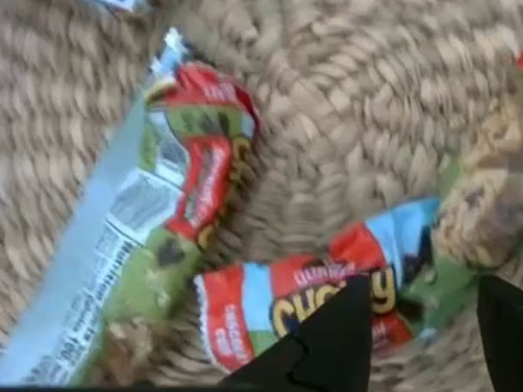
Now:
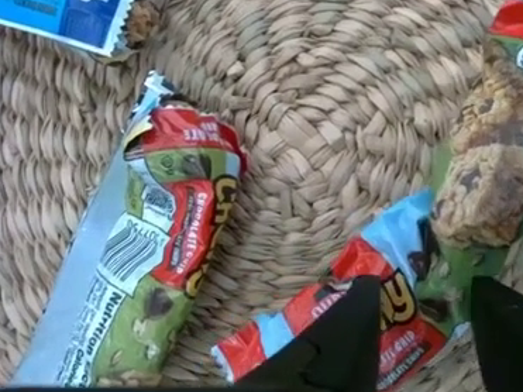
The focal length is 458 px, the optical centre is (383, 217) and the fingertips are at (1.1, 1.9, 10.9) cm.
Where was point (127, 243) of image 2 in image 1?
[138, 196]
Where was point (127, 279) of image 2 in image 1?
[139, 230]
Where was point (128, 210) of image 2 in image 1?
[141, 165]
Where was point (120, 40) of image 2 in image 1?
out of view
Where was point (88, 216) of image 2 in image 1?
[98, 168]
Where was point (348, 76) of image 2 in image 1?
[360, 47]
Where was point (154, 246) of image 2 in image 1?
[166, 199]
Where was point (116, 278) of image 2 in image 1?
[127, 228]
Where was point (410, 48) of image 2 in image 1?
[421, 25]
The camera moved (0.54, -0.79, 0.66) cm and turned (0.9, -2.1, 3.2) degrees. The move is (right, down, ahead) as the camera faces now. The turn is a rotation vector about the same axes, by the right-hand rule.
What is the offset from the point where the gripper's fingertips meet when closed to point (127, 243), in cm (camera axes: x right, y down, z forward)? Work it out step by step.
Match in image 1: (138, 196)
Lens distortion: small
Corrected for the turn = (138, 196) rotated by (-0.9, 2.1, -3.2) degrees = (159, 217)
Shift in x = 159 − 127 = 32 px
Pixels from centre = 159 − 383 = -224 px
Depth = (focal length × move right − pixels from centre × move ahead) / shift = (458 × 0.54 − (-224) × 0.66) / 32 = (247.32 − (-147.84)) / 32 = 395.16 / 32 = 12.3 cm
Right of the camera = (x − centre x) × depth / focal length = (127 − 383) × 12.3 / 458 = -6.9 cm
Down from the camera = (y − centre y) × depth / focal length = (243 − 217) × 12.3 / 458 = 0.7 cm
From the fingertips = (right, down, depth) − fingertips = (-6.9, 0.7, 12.3) − (1.1, 1.9, 10.9) = (-8.0, -1.2, 1.4) cm
Between the fingers? no
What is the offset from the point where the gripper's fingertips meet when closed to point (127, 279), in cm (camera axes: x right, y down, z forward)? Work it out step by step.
Match in image 1: (139, 230)
Lens distortion: small
Corrected for the turn = (139, 230) rotated by (-0.9, 2.1, -3.2) degrees = (161, 250)
Shift in x = 161 − 127 = 34 px
Pixels from centre = 161 − 383 = -222 px
Depth = (focal length × move right − pixels from centre × move ahead) / shift = (458 × 0.54 − (-222) × 0.66) / 34 = (247.32 − (-146.52)) / 34 = 393.84 / 34 = 11.6 cm
Right of the camera = (x − centre x) × depth / focal length = (127 − 383) × 11.6 / 458 = -6.5 cm
Down from the camera = (y − centre y) × depth / focal length = (279 − 217) × 11.6 / 458 = 1.6 cm
From the fingertips = (right, down, depth) − fingertips = (-6.5, 1.6, 11.6) − (1.1, 1.9, 10.9) = (-7.6, -0.3, 0.7) cm
Between the fingers? no
